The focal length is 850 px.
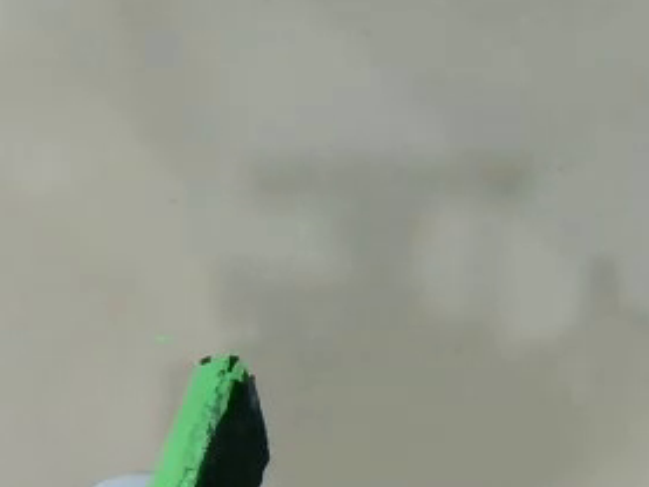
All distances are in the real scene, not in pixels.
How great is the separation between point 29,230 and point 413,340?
119 mm

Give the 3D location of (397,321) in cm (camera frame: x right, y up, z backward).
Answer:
(2.1, -2.3, -24.6)

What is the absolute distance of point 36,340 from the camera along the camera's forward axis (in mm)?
245

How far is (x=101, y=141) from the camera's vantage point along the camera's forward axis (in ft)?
0.819

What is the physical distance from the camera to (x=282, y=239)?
248 mm

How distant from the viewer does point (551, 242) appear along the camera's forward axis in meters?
0.248

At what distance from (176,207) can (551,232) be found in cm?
11.1

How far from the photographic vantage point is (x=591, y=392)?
0.246m

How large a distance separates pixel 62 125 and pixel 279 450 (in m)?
0.116

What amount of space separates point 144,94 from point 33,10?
4.7 centimetres

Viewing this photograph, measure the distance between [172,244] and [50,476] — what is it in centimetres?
8.0

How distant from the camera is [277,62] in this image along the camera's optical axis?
0.824 feet

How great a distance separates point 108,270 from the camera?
0.247 metres

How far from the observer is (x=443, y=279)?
247mm

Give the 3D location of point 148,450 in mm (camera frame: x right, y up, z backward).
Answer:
(-52, -61, -244)

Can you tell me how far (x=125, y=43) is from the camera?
9.90 inches

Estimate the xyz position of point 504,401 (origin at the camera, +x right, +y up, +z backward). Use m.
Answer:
(0.052, -0.047, -0.245)
